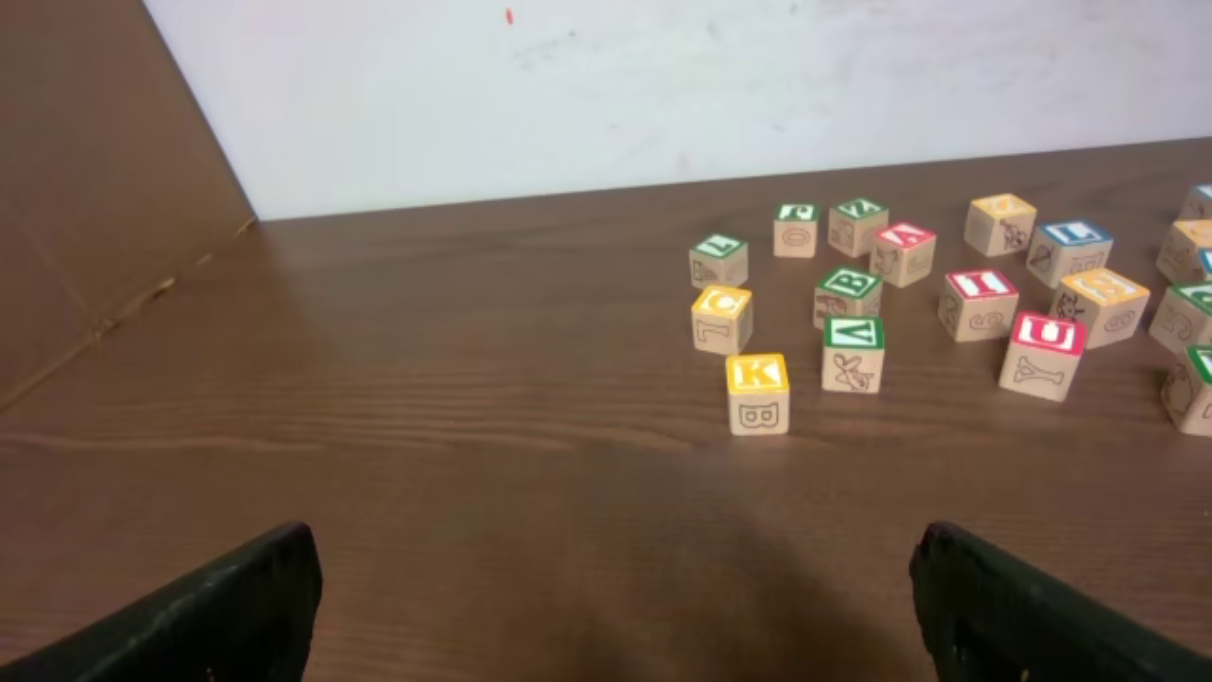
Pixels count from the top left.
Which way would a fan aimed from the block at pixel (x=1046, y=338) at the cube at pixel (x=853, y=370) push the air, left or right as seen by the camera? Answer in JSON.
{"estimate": "left"}

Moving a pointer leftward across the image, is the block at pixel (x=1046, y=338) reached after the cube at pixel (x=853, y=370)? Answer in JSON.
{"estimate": "no"}

